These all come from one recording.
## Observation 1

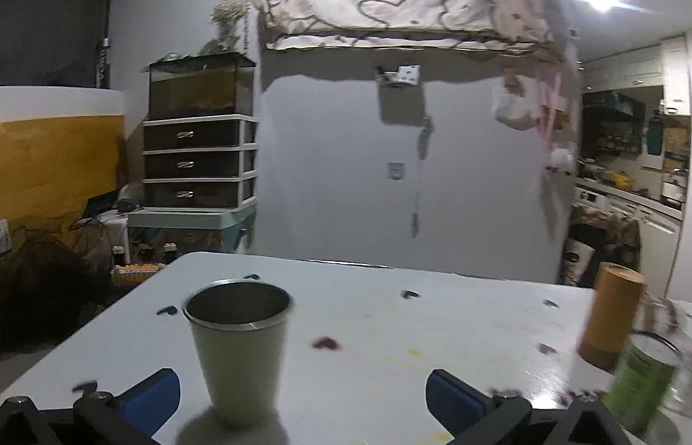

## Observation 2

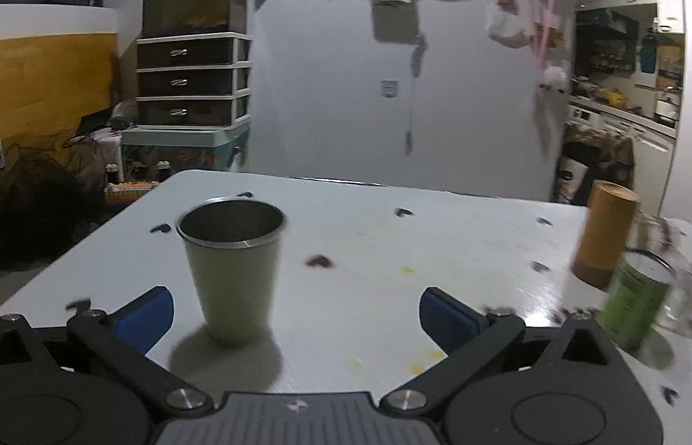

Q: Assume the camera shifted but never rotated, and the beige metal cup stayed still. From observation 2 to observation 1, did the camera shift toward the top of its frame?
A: yes
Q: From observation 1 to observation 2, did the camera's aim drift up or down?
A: down
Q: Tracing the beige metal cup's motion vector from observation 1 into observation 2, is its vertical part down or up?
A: up
